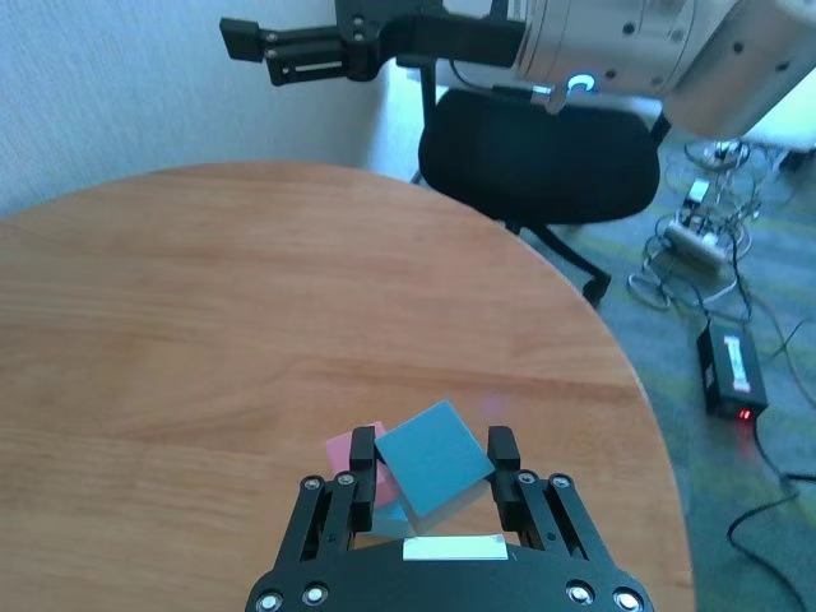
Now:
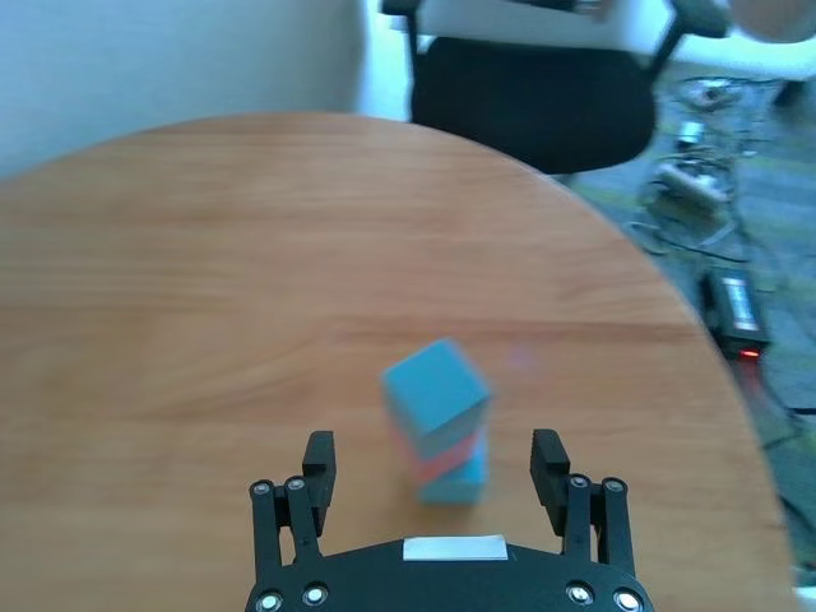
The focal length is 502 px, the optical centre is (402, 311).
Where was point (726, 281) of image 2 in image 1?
[725, 340]
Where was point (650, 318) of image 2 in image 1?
[596, 378]
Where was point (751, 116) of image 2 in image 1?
[758, 178]
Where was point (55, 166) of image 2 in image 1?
[73, 199]
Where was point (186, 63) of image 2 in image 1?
[207, 107]
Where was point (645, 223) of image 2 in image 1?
[648, 277]
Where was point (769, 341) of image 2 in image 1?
[764, 403]
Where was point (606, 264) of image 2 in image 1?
[562, 324]
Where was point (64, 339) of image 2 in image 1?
[58, 359]
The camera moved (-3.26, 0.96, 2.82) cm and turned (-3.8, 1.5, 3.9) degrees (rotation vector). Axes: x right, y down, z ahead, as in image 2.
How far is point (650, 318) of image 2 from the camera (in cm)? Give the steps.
Match in image 1: (596, 378)
Lens distortion: small
Corrected for the turn = (596, 378) rotated by (3.8, -1.5, -3.9) degrees = (583, 331)
Parallax in x = 583 - 650 = -67 px
Pixels from centre = 583 - 402 = 181 px
Depth = (focal length · move right - pixels from centre · move ahead) / parallax = (502 · (-3.26) - 181 · 2.82) / (-67) = (-1636.52 - 510.42) / (-67) = -2146.94 / (-67) = 32.0 cm
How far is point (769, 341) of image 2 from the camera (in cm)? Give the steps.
Match in image 1: (764, 403)
Lens distortion: small
Corrected for the turn = (764, 403) rotated by (3.8, -1.5, -3.9) degrees = (746, 344)
Parallax in x = 746 - 769 = -23 px
Pixels from centre = 746 - 402 = 344 px
Depth = (focal length · move right - pixels from centre · move ahead) / parallax = (502 · (-3.26) - 344 · 2.82) / (-23) = (-1636.52 - 970.08) / (-23) = -2606.6 / (-23) = 113.3 cm
